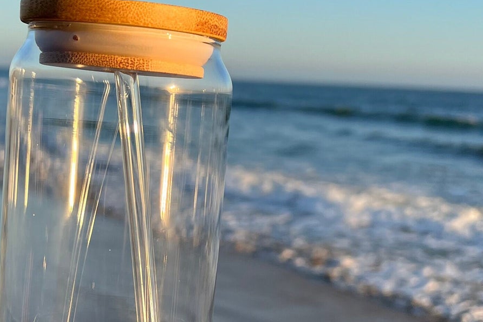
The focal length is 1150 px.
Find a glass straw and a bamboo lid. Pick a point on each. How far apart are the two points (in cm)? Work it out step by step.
Glass straw: at (130, 182), depth: about 37.4 cm
Bamboo lid: at (123, 14), depth: about 34.6 cm
Offset in the image plane: about 5.0 cm
Depth offset = 37.4 - 34.6 = 2.8 cm
Total distance = sqrt(offset in the image plane^2 + depth offset^2) = sqrt(5.0^2 + 2.8^2) = 5.7 cm
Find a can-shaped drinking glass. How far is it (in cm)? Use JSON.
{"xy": [109, 231], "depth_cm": 40.3}
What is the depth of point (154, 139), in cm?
39.3
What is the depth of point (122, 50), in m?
0.352
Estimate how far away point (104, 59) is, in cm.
35.3
